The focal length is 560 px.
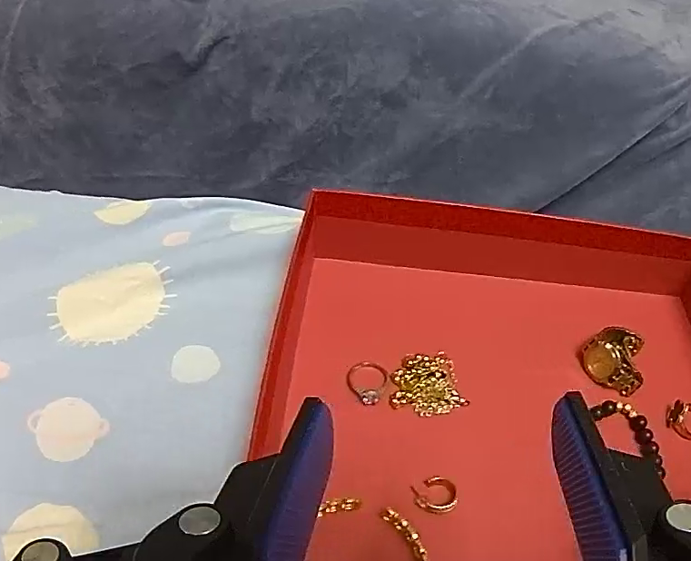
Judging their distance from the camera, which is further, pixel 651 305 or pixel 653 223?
pixel 653 223

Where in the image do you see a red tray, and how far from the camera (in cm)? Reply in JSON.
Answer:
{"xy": [506, 226], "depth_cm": 29.7}

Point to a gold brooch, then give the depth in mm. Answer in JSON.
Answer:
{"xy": [614, 357], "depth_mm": 265}

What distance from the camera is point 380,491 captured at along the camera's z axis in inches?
9.14

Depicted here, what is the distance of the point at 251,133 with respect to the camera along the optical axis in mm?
751

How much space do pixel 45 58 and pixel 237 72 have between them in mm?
311

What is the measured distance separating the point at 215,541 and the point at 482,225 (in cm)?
25.1

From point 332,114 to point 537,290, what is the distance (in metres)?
0.48

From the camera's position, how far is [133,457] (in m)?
0.23

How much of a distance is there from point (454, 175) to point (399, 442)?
1.809 feet

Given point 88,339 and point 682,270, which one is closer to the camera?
point 88,339

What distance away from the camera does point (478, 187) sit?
74.5 cm

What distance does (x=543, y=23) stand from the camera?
663mm

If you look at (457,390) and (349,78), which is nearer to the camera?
(457,390)

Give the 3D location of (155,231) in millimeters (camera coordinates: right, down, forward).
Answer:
(-116, -29, 328)

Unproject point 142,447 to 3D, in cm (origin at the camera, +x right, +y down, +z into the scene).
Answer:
(-9.5, 7.5, 23.9)

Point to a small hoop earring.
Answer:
(437,494)

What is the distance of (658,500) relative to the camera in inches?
3.00

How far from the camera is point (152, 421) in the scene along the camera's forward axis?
0.25 m

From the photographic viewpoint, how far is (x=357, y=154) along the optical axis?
0.75m

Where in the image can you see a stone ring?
[368,383]
